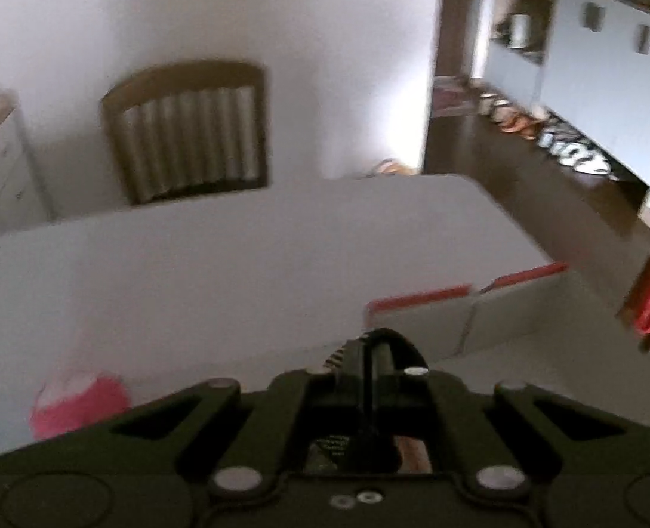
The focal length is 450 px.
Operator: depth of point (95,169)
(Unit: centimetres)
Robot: 120.2 centimetres
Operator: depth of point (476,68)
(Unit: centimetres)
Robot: 278.3 centimetres
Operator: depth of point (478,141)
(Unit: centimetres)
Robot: 229.7 centimetres
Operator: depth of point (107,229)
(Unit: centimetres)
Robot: 57.8 centimetres
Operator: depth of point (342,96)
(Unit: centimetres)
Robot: 127.8 centimetres
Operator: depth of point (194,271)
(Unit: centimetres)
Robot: 52.0 centimetres
